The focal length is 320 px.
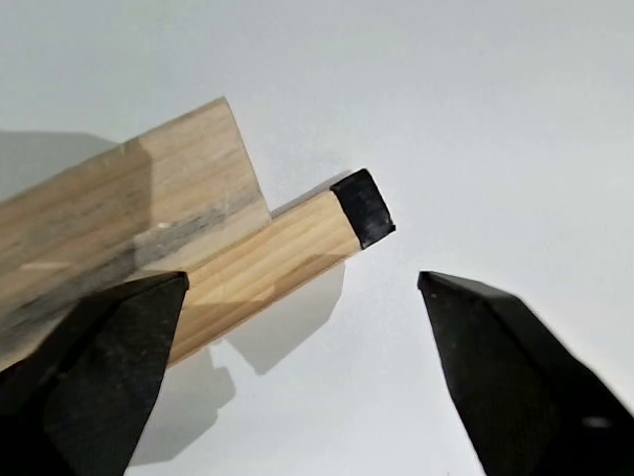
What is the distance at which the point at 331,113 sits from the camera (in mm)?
133

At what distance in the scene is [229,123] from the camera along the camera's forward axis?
110 millimetres

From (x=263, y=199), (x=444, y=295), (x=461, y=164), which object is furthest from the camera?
(x=461, y=164)

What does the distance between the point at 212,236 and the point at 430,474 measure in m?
0.151

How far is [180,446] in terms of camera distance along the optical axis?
120mm

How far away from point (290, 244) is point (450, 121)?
93mm

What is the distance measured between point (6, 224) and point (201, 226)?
0.177 feet

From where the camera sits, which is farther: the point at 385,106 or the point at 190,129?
the point at 385,106

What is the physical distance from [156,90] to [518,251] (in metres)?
0.172

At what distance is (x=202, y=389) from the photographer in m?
0.120

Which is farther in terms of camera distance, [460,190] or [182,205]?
[460,190]

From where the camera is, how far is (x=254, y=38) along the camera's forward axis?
0.126 m

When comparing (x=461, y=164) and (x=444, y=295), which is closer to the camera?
(x=444, y=295)

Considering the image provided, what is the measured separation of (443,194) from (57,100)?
0.151 meters

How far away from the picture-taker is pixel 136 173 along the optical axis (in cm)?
10.2

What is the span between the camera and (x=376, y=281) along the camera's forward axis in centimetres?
13.8

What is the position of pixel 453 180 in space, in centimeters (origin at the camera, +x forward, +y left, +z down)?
(14.7, -6.2, -2.6)

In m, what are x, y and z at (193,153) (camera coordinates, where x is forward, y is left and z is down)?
(0.106, 0.041, -0.028)

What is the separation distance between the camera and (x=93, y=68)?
0.369ft

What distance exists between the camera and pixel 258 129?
0.414 ft

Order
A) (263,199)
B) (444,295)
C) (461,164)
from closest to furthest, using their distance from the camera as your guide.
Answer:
(444,295) → (263,199) → (461,164)

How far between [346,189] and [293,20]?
69 mm

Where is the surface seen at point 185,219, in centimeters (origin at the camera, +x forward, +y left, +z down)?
(10.6, 4.3, -0.6)
